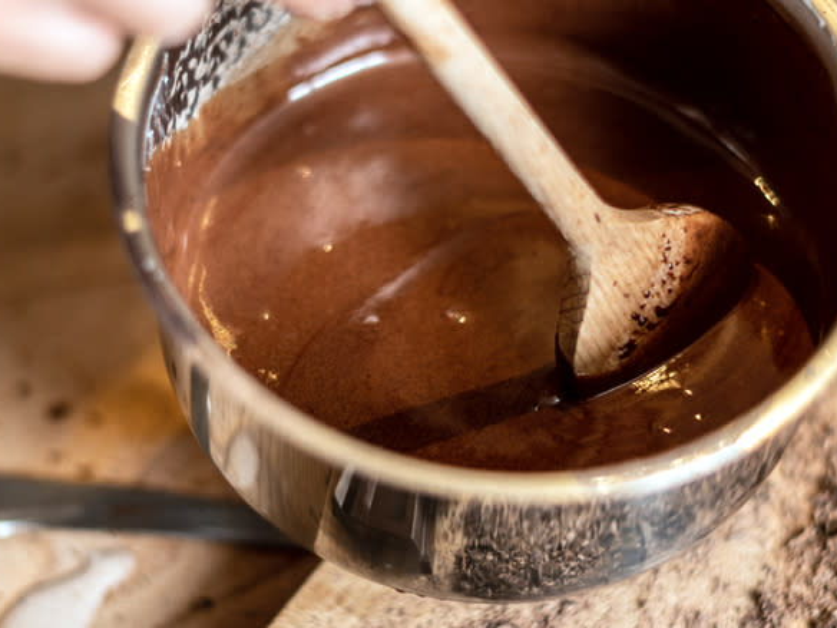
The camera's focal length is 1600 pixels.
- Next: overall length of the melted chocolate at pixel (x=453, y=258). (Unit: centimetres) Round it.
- 14 centimetres
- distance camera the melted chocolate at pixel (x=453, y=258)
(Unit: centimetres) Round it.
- 35 centimetres
